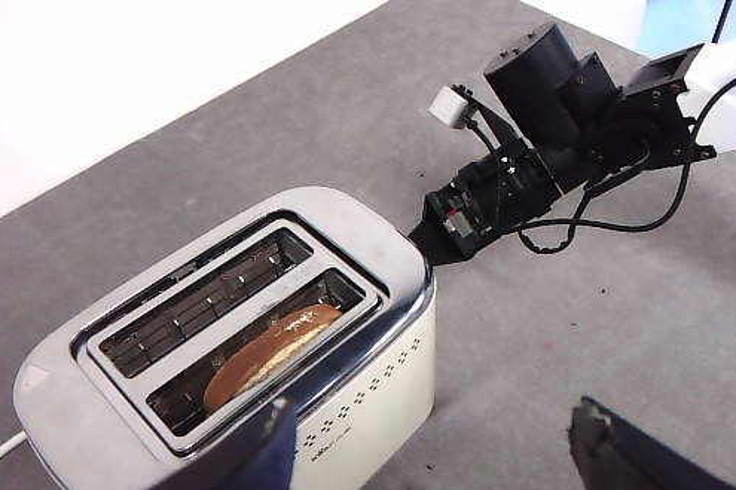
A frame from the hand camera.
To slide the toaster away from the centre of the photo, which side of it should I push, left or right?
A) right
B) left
A
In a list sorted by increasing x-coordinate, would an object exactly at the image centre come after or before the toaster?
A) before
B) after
B
